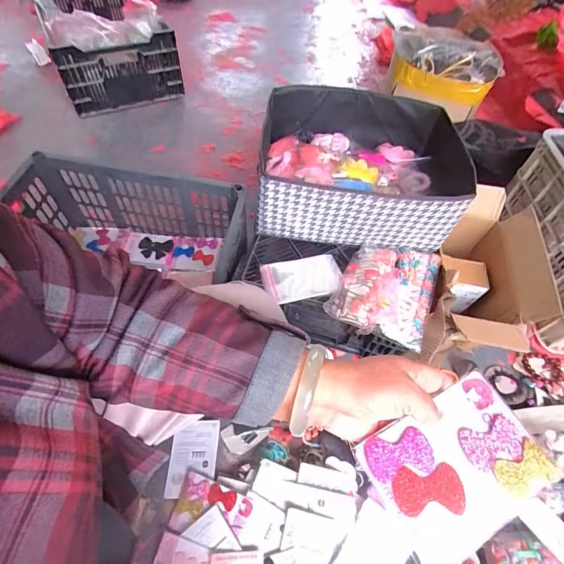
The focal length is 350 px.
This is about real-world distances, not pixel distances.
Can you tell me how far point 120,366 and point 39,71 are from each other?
1.979m

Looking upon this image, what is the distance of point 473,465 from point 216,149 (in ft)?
4.002

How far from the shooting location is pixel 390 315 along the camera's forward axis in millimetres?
683

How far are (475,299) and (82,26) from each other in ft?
5.294

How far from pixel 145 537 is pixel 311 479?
12.61 inches

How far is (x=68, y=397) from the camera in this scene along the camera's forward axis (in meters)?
0.239

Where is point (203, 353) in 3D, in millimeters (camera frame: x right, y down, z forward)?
(-61, 56, 275)

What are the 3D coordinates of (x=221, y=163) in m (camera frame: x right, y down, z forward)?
(-0.209, -0.409, 1.208)

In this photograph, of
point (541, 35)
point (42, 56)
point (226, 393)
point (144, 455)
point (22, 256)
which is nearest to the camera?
point (22, 256)

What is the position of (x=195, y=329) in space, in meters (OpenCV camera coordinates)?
(-0.069, 0.038, 0.282)

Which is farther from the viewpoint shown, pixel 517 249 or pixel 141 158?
pixel 141 158

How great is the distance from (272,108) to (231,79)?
2.845 feet

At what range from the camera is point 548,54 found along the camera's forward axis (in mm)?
1363

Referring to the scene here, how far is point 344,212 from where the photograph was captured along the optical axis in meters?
0.673

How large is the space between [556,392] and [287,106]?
91.9cm

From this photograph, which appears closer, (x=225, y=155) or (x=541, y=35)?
(x=225, y=155)

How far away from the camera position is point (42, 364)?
0.225 metres

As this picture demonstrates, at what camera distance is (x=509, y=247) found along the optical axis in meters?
0.807

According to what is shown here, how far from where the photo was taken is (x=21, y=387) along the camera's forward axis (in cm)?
20.5

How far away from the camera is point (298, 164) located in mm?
785

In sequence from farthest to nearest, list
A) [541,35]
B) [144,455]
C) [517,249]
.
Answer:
[541,35] > [517,249] > [144,455]

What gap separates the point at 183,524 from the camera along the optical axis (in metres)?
0.642

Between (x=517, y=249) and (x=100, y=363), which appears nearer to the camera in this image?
(x=100, y=363)
